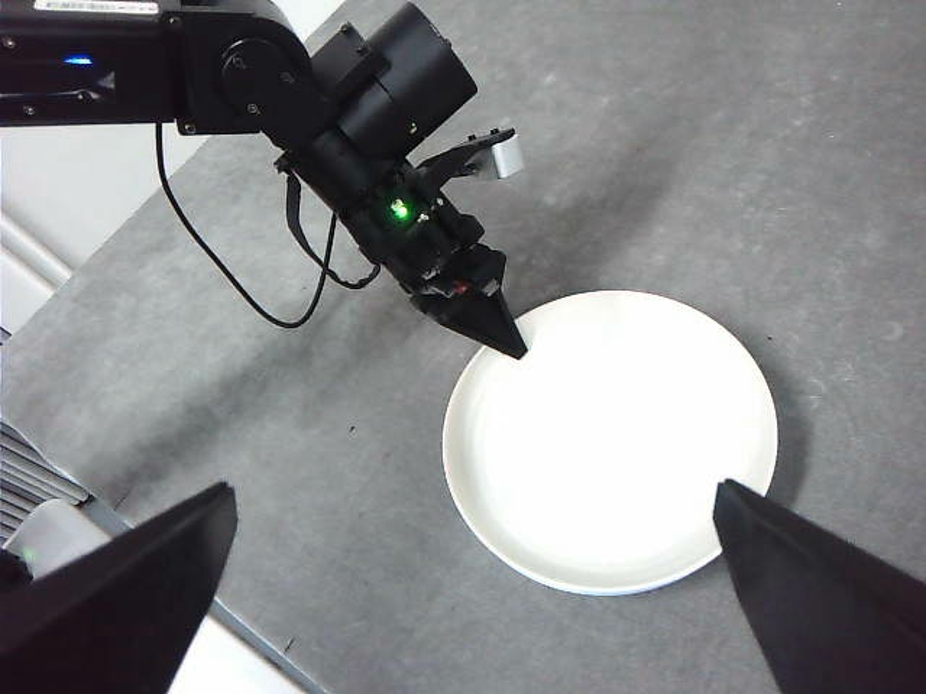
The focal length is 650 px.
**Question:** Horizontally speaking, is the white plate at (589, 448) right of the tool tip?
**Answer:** Yes

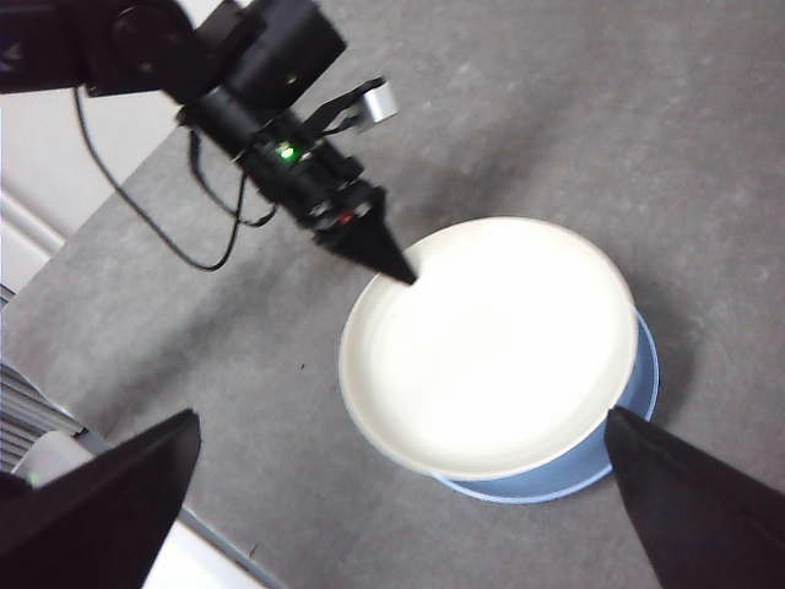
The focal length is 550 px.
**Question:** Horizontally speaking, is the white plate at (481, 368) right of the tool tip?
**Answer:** Yes

